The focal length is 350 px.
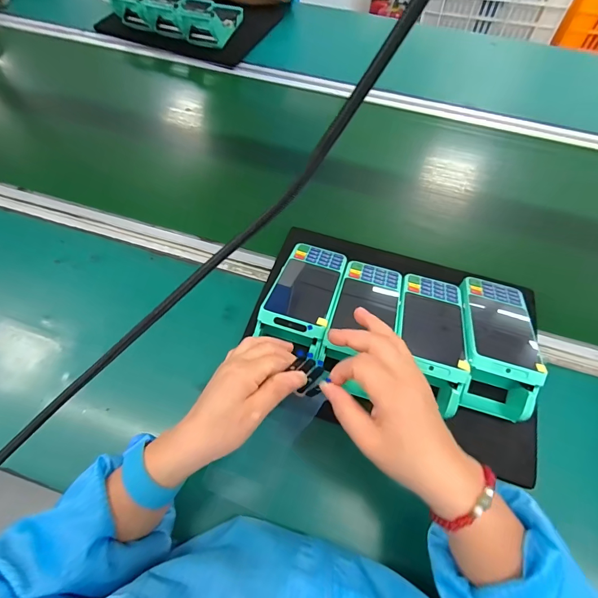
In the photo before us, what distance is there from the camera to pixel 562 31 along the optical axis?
3.779 feet

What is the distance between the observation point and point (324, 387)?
28.3cm

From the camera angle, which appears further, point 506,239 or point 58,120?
point 506,239

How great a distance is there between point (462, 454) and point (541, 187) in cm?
169.8

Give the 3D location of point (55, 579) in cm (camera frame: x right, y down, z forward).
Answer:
(-15.7, 18.1, 22.4)

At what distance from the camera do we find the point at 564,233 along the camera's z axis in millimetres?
1584

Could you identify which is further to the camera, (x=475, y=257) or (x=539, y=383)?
(x=475, y=257)

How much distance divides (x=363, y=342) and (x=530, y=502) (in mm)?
173

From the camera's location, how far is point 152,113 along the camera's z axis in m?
1.722

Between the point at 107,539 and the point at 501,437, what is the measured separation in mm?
390

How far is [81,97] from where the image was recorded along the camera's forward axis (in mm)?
1316

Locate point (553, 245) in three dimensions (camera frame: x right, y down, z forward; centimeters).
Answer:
(121.7, -25.5, 166.1)

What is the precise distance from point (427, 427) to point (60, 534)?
0.885 ft

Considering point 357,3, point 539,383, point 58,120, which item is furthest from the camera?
point 357,3

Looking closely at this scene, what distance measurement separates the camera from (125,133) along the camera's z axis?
1.634 meters

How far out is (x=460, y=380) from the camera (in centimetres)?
35.4

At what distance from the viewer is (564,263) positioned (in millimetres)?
1726

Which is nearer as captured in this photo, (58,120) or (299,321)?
(299,321)

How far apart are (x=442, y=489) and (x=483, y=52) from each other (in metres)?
1.907

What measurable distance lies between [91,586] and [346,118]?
0.317m

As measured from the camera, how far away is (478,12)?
115.8cm

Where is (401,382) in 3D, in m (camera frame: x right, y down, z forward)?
(0.074, 0.061, 0.252)

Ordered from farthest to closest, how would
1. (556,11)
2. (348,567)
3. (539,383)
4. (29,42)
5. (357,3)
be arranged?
(357,3) > (556,11) > (29,42) > (539,383) > (348,567)
